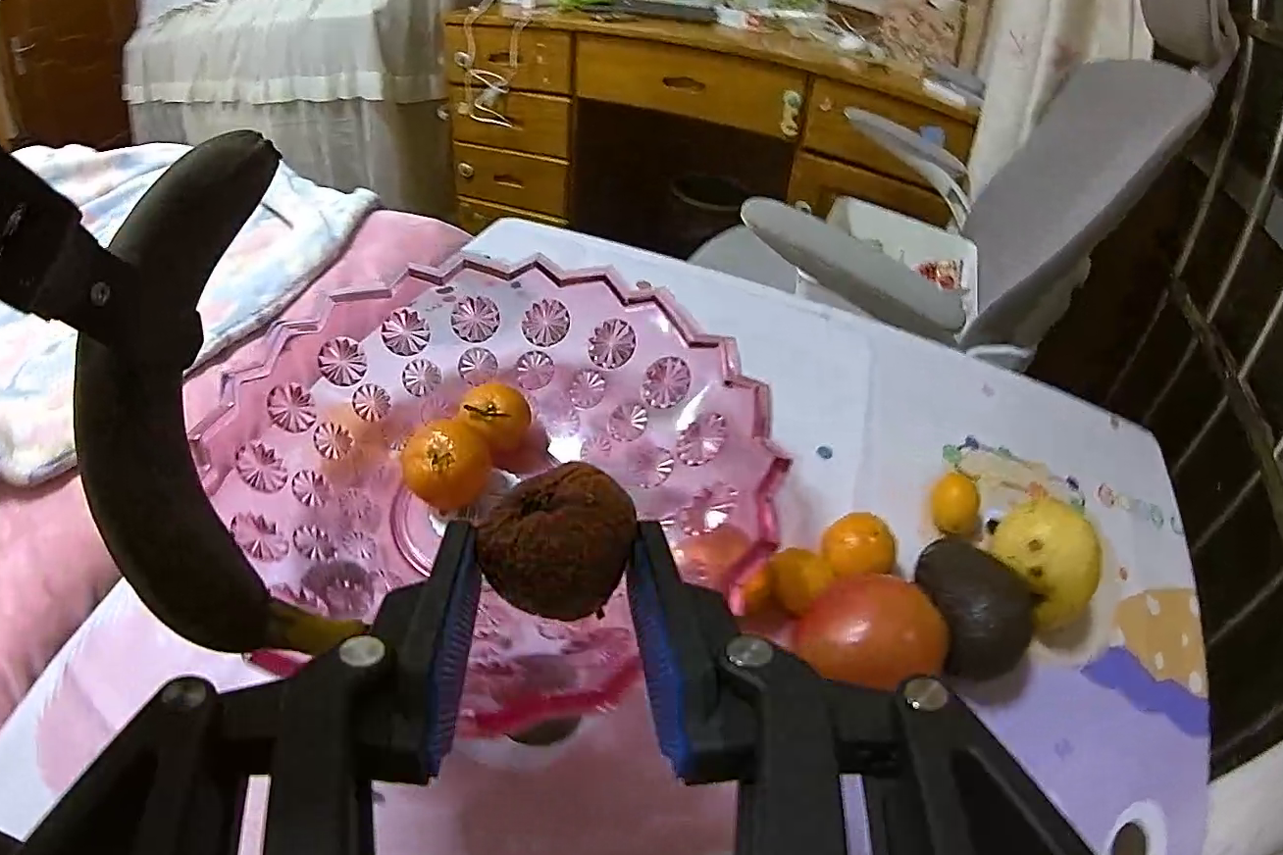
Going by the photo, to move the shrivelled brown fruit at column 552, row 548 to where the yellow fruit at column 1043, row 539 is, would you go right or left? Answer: right
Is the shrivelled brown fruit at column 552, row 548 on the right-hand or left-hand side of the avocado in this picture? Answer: left
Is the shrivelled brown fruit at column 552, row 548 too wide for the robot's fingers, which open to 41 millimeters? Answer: no
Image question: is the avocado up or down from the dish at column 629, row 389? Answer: down
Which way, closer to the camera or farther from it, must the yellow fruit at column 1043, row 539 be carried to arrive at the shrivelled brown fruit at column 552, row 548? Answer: closer
